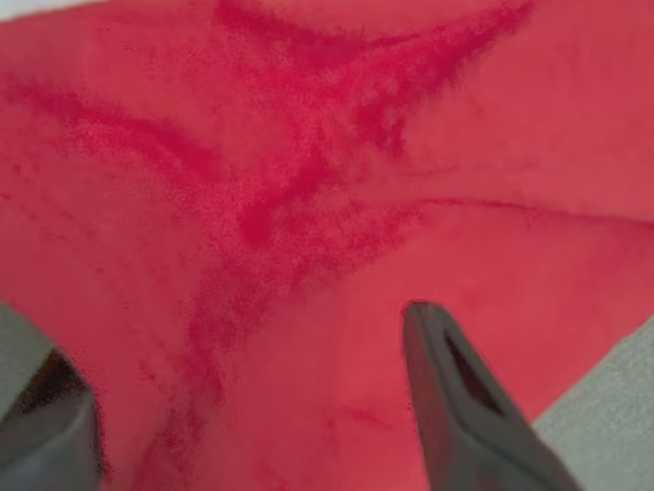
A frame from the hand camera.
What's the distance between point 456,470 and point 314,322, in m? 0.069m
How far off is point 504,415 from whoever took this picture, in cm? 8.6cm
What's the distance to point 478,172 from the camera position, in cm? 16.6cm
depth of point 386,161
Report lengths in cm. 15.3cm
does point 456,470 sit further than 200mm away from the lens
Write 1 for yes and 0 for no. 0
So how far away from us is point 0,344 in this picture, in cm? 12.7cm
